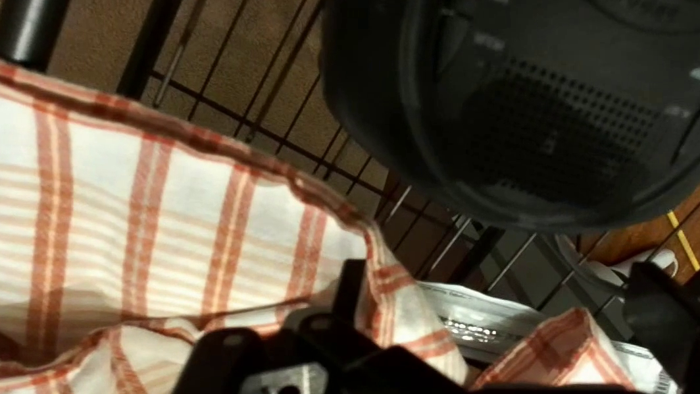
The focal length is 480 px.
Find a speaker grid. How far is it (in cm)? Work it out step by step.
Position in the image: (558, 119)
Edges: (534, 196), (574, 78)
Apparent size = sqrt((574 - 534)^2 + (196 - 78)^2) = 125 px
Real size: about 3.4 cm
Distance = focal length * real size / apparent size = 480 * 3.4 / 125 = 13.1 cm
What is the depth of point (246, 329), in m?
0.111
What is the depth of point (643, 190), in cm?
14.3
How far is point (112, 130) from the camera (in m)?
0.146
